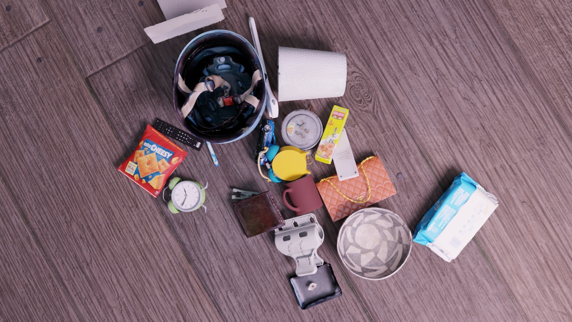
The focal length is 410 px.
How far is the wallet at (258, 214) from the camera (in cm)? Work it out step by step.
Opposite edges: (239, 221), (277, 206)
True size: about 10.4 cm
Size in pixels = sqrt((277 - 239)^2 + (221 - 206)^2) = 41 px
Depth = focal length * true size / size in pixels = 410 * 10.4 / 41 = 104.0 cm
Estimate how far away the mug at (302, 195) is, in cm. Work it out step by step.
Opposite edges: (283, 203), (317, 189)
True size: about 9.1 cm
Size in pixels = sqrt((317 - 283)^2 + (203 - 189)^2) = 37 px
Depth = focal length * true size / size in pixels = 410 * 9.1 / 37 = 100.8 cm
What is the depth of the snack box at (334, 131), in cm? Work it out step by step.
Opposite edges: (342, 107), (321, 162)
True size: about 14.7 cm
Size in pixels = sqrt((342 - 321)^2 + (162 - 107)^2) = 59 px
Depth = focal length * true size / size in pixels = 410 * 14.7 / 59 = 102.2 cm
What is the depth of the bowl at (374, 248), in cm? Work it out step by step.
Opposite edges: (336, 243), (412, 243)
True size: about 18.7 cm
Size in pixels = 412 - 336 = 76 px
Depth = focal length * true size / size in pixels = 410 * 18.7 / 76 = 100.9 cm
